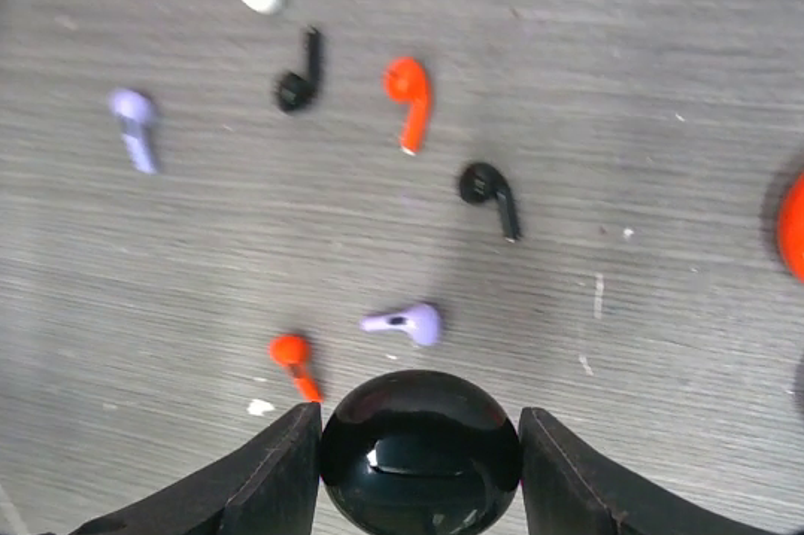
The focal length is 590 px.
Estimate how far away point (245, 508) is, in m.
0.088
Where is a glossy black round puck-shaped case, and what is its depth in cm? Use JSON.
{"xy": [419, 456], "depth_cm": 12.9}
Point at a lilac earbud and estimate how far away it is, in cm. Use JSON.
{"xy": [403, 324], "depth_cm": 22.4}
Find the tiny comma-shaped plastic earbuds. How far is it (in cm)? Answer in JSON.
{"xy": [410, 97], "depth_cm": 21.3}
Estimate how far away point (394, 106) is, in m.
0.222
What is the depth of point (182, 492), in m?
0.090
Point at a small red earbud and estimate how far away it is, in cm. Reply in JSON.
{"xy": [294, 361], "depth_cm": 24.1}
